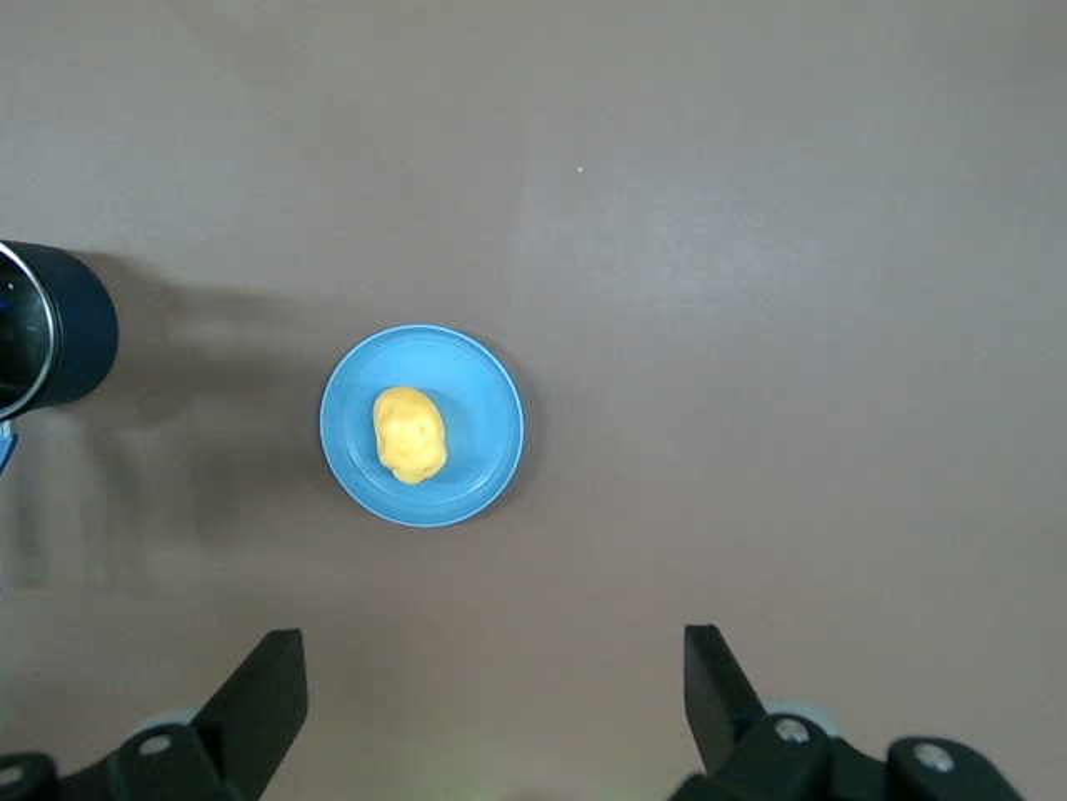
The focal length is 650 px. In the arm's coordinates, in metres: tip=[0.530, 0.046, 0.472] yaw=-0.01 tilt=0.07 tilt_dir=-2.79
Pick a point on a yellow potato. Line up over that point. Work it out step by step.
Yellow potato: at (409, 426)
Where the gripper would land: (552, 396)
Gap right in the image ~ -0.129 m
Gap up in the image ~ -0.019 m
Image right, in the arm's axes = (cos(yaw), sin(yaw)) = (cos(-0.01), sin(-0.01)) = (1.000, -0.010)
Image up, in the arm's axes = (-sin(yaw), cos(yaw)) = (0.010, 1.000)
Move = gap right * image right + gap up * image up = -0.129 * (1.000, -0.010) + (-0.019) * (0.010, 1.000) = (-0.129, -0.018) m
Goal = tip + move = (0.530, 0.046) + (-0.129, -0.018) = (0.401, 0.028) m
Distance to move = sqrt((-0.129)**2 + (-0.018)**2) = 0.130 m
Lined up before the move (within 0.02 m)? 0.130 >= 0.02, so no
